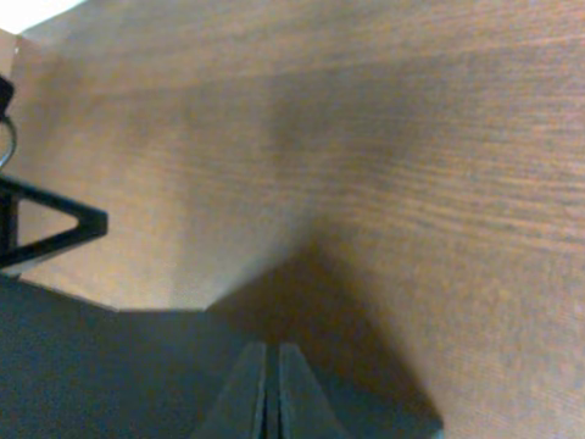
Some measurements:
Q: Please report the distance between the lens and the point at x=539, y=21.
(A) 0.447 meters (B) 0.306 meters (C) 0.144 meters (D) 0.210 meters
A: D
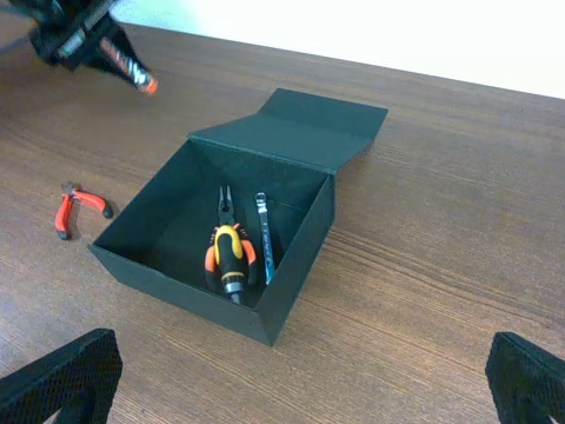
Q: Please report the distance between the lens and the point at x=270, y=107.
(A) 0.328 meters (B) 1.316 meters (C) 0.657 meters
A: C
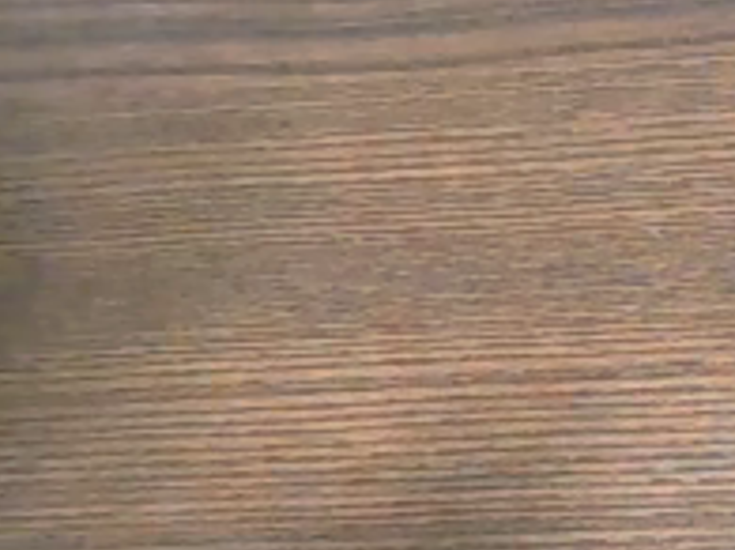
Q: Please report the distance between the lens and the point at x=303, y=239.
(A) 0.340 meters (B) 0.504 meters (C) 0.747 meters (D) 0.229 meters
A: D
